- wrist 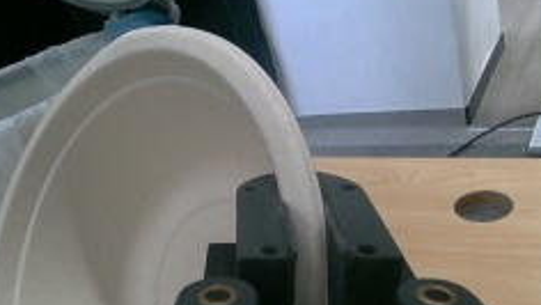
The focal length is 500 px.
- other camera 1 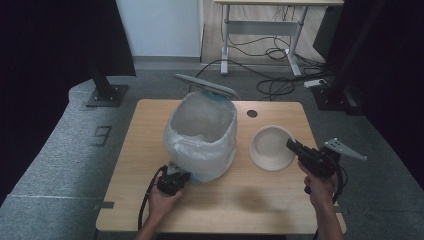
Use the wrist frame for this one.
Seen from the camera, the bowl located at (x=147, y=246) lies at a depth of 20 cm.
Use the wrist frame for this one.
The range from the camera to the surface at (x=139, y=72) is 18 cm.
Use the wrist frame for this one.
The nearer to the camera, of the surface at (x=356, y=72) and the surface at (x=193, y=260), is the surface at (x=193, y=260).
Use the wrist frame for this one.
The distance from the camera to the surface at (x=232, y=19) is 165 cm.
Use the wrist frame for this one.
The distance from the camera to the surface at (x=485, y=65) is 205 cm.
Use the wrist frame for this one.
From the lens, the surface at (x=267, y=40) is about 199 cm away.
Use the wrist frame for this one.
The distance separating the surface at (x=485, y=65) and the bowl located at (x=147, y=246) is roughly 210 cm.
